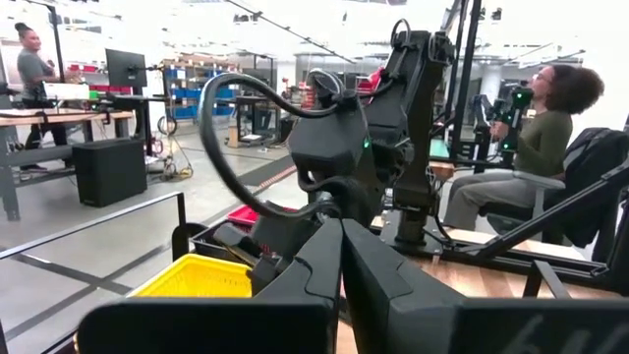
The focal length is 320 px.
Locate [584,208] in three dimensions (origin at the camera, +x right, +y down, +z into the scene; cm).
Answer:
(46.3, 5.1, 54.4)

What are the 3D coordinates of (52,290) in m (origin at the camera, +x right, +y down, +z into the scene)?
(-1.398, 0.587, 1.667)

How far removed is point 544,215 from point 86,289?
205.5 centimetres

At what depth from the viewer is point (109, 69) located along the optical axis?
10.125ft

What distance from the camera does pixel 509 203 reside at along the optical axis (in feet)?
4.75

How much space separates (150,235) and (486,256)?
7.516 feet

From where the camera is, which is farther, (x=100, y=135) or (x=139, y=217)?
(x=100, y=135)

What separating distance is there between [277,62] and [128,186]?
108.83 inches

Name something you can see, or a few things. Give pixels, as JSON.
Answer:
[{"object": "shelf", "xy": [194, 82]}, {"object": "seated person", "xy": [541, 147]}]

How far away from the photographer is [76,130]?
10.081 ft

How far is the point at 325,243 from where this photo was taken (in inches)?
3.28

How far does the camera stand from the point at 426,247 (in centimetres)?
64.0

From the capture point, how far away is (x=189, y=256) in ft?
1.28

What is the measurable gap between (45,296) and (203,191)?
167.8cm

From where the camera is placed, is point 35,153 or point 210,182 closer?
point 35,153

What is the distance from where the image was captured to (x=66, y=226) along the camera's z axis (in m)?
2.34

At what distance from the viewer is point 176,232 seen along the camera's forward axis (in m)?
0.62

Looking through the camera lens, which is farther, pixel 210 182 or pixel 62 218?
pixel 210 182
